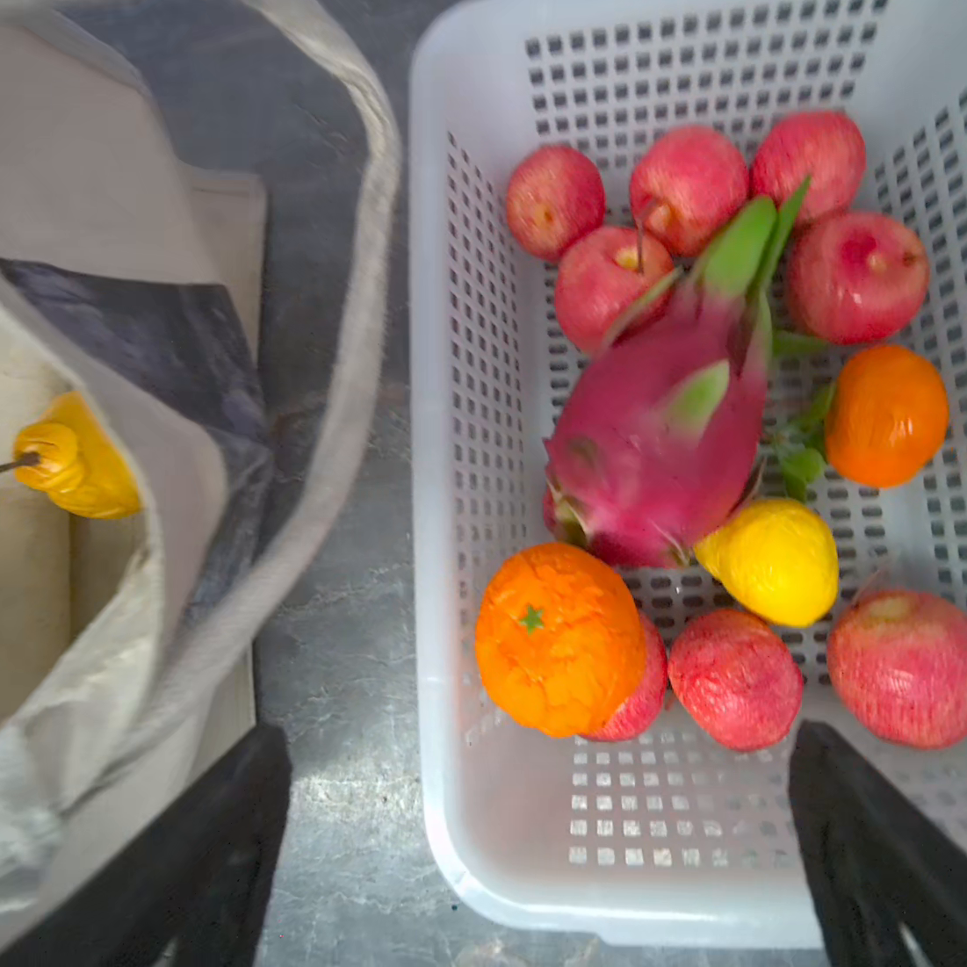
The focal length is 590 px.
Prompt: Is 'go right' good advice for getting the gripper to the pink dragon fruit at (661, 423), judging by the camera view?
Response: Yes.

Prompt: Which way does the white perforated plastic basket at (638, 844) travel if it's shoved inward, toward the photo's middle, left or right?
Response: Left.

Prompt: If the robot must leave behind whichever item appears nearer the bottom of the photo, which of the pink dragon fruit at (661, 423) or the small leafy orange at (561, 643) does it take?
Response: The pink dragon fruit.

